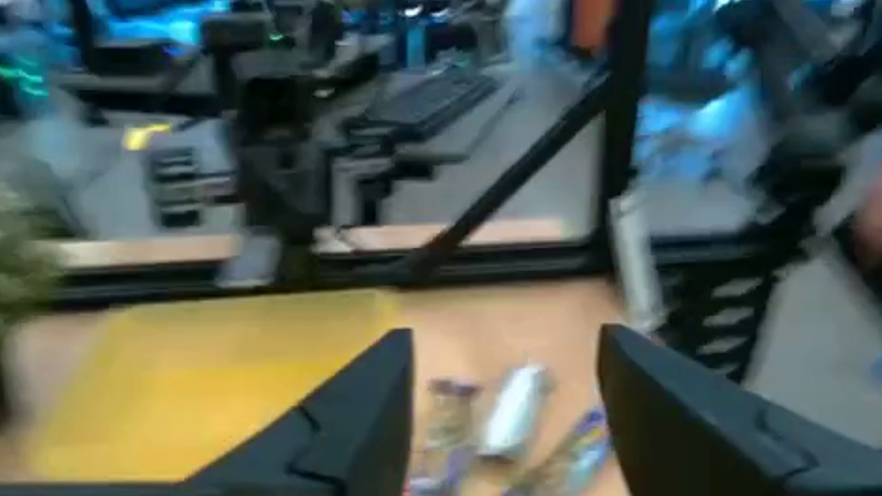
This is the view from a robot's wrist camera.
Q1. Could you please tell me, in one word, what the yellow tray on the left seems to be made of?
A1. Plastic

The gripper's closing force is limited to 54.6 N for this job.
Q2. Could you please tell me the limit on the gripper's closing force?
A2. 54.6 N

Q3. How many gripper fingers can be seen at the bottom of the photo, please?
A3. There are two gripper fingers in view.

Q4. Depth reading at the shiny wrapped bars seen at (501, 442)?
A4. 18 inches

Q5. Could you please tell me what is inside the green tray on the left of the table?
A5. The tray on the left is actually yellow rather than green, and it looks empty.

